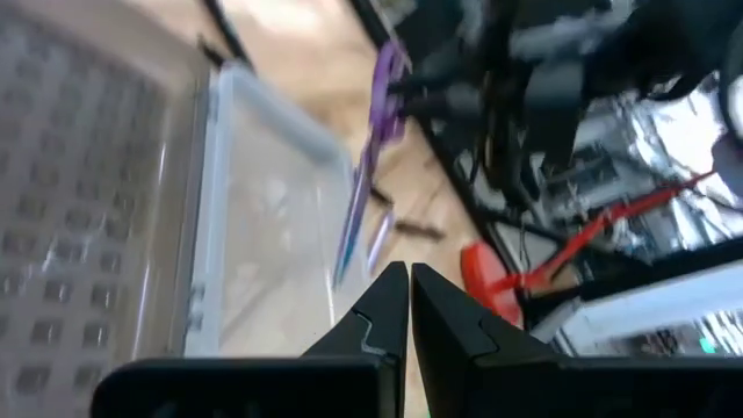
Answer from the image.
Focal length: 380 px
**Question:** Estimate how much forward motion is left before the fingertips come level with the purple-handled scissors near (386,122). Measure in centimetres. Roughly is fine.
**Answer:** 20

